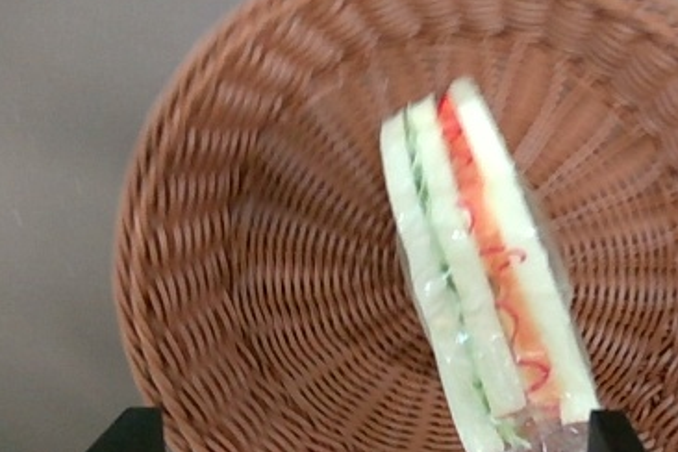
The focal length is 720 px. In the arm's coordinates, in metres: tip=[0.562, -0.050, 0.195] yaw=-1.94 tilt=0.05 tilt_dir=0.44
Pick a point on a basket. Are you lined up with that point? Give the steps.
Basket: pixel (243, 293)
Spot straight below the gripper: (408, 299)
Offset right in the picture ≈ -0.087 m
Offset up in the picture ≈ -0.022 m
Picture right, in the arm's axes = (cos(yaw), sin(yaw)) = (cos(-1.94), sin(-1.94)) = (-0.361, -0.933)
Picture up, in the arm's axes = (-sin(yaw), cos(yaw)) = (0.933, -0.361)
Move = offset right × picture right + offset up × picture up = -0.087 × (-0.361, -0.933) + (-0.022) × (0.933, -0.361) = (0.011, 0.089) m
New position = tip + move = (0.562, -0.050) + (0.011, 0.089) = (0.573, 0.039) m
Distance to move = √(0.011² + 0.089²) = 0.090 m
Lined up (within 0.02 m)? 0.090 ≥ 0.02, so no
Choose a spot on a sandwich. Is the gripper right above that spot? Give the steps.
Sandwich: pixel (478, 275)
Spot straight below the gripper: (408, 299)
Offset right in the picture ≈ 0.025 m
Offset up in the picture ≈ 0.010 m
Picture right, in the arm's axes = (cos(yaw), sin(yaw)) = (cos(-1.94), sin(-1.94)) = (-0.361, -0.933)
Picture up, in the arm's axes = (-sin(yaw), cos(yaw)) = (0.933, -0.361)
Move = offset right × picture right + offset up × picture up = 0.025 × (-0.361, -0.933) + 0.010 × (0.933, -0.361) = (0.000, -0.027) m
New position = tip + move = (0.562, -0.050) + (0.000, -0.027) = (0.562, -0.077) m
Distance to move = √(0.000² + (-0.027)²) = 0.027 m
Lined up (within 0.02 m)? 0.027 ≥ 0.02, so no
